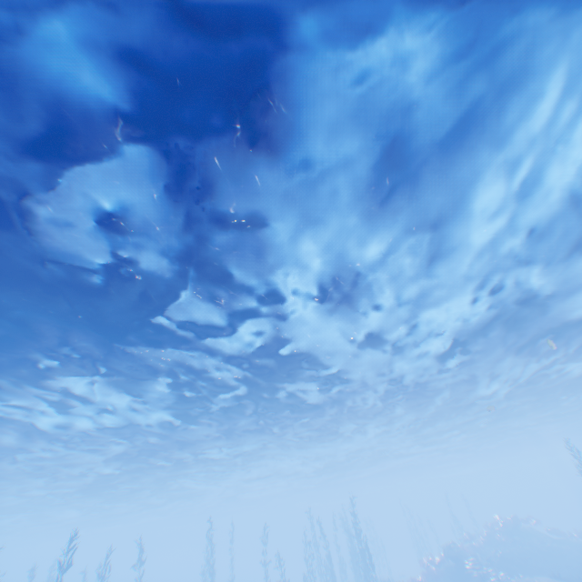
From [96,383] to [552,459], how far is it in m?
111

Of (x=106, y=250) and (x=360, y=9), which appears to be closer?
(x=360, y=9)

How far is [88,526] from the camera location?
5225cm

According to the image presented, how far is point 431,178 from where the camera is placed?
27.2 ft

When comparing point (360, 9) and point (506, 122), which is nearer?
point (360, 9)

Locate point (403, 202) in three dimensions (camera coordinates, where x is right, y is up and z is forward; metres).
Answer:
(3.39, 2.68, 8.78)

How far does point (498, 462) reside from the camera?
6562cm

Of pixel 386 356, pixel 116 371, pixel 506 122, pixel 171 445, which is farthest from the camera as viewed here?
pixel 171 445

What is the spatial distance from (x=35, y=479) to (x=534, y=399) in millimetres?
46472

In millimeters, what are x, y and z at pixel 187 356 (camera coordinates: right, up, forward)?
(-4833, -3044, 13625)

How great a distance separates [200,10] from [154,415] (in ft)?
64.4

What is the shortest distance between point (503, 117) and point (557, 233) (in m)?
6.16

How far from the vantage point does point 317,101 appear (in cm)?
644

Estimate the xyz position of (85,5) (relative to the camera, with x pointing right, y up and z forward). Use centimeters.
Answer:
(-346, 479, 489)

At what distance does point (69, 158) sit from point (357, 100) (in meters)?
6.66

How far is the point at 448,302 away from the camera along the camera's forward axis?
43.5 ft

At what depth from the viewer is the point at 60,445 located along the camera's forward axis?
19984 mm

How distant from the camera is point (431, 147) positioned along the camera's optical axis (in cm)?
761

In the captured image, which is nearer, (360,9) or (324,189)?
(360,9)

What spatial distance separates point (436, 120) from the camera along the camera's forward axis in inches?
280

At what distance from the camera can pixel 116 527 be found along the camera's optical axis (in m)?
58.9

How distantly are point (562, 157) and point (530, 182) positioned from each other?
0.88 meters

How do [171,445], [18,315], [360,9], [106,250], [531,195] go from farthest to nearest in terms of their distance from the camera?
[171,445] > [18,315] > [531,195] > [106,250] > [360,9]
